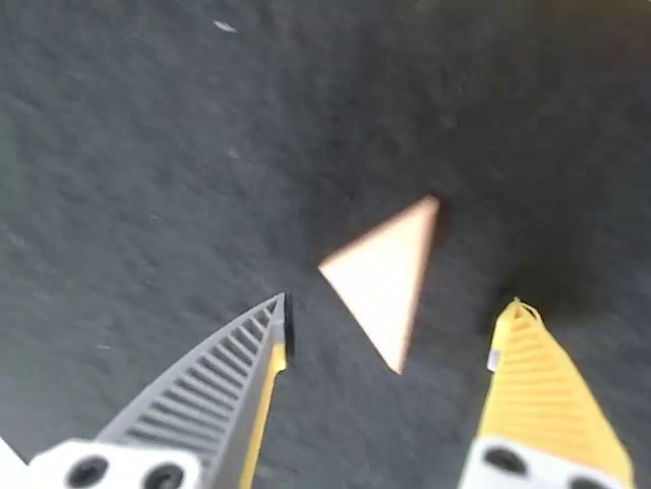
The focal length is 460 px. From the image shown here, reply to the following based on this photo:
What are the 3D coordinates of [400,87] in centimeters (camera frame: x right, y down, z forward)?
(2.1, -3.7, 11.4)

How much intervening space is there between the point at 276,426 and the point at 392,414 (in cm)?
4.7

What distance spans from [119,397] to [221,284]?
0.089m

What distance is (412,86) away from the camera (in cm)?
11.3

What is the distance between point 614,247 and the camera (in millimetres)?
107

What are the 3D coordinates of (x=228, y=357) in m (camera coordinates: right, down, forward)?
(-0.019, 0.026, 0.102)

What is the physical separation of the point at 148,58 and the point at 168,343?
103mm

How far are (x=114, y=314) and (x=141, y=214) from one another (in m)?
0.050

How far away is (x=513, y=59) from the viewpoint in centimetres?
10.3

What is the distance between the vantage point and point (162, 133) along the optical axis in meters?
0.147

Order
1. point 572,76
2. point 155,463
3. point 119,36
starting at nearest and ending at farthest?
point 155,463
point 572,76
point 119,36

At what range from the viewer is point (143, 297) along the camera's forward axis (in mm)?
177

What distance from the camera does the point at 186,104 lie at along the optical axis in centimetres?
14.0

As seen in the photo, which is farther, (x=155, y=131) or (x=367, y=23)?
(x=155, y=131)

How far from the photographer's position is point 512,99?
105mm

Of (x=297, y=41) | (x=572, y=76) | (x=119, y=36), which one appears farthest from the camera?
(x=119, y=36)

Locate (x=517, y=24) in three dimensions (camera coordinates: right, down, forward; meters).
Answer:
(0.044, -0.046, 0.100)

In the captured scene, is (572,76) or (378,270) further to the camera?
(378,270)

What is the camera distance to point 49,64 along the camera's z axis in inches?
6.15

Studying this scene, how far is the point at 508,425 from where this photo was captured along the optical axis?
8.4 cm

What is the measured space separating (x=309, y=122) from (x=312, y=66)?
0.014 metres

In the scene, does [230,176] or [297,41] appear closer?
[297,41]

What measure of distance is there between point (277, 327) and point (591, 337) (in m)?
0.079
